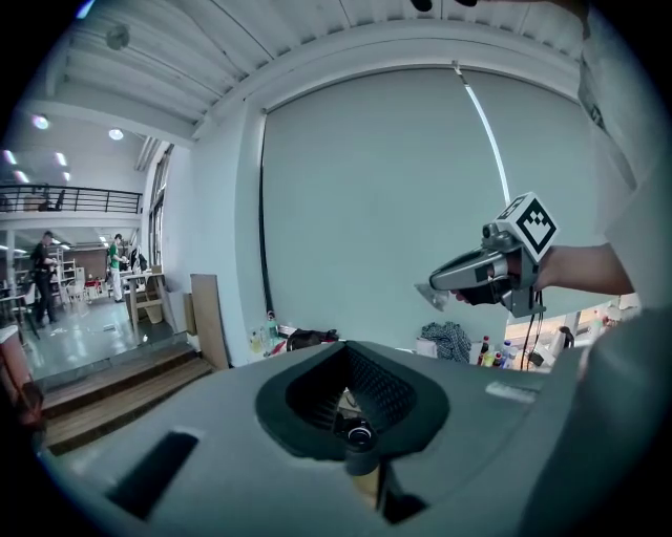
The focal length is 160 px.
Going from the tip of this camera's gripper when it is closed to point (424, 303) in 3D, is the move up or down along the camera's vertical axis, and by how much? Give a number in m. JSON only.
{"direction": "down", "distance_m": 0.167}

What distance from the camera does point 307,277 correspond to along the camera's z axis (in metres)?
1.136

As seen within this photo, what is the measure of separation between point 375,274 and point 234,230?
3.403 ft

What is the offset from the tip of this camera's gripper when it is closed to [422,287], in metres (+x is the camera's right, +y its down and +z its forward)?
(0.125, -0.018, 0.130)

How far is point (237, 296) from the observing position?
1.065 metres

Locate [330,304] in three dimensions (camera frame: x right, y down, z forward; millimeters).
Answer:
(-71, 268, 1091)

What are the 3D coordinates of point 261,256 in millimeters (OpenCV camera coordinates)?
(-661, -85, 1257)

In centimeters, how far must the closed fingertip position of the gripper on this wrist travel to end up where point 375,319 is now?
94.6

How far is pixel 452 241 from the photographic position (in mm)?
777

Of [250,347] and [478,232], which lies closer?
[478,232]

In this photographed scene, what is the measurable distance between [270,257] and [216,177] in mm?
895

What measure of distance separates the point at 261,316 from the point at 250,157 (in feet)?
4.450

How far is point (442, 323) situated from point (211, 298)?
182.6cm

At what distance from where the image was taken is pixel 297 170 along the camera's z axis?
107.4 cm

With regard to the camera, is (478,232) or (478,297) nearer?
(478,297)

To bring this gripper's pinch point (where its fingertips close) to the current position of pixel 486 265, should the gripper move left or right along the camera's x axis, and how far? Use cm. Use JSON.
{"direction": "right", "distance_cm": 18.4}

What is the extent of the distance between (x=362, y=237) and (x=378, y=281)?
0.288 metres

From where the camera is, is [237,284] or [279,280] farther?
[279,280]

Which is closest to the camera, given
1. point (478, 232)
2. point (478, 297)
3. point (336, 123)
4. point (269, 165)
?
point (478, 297)

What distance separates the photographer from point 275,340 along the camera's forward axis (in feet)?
3.918

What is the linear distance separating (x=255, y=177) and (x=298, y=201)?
51.4cm

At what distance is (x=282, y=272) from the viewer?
1214 mm

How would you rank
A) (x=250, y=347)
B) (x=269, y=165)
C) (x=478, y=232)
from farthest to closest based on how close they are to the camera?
(x=269, y=165), (x=250, y=347), (x=478, y=232)

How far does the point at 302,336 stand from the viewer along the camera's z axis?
1089 millimetres

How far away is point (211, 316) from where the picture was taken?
1222mm

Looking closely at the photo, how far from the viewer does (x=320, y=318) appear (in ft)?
3.706

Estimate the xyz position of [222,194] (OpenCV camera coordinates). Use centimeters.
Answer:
(-97.2, -59.3, 106.4)
